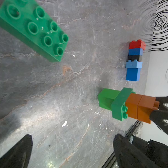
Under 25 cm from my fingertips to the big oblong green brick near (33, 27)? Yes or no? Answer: yes
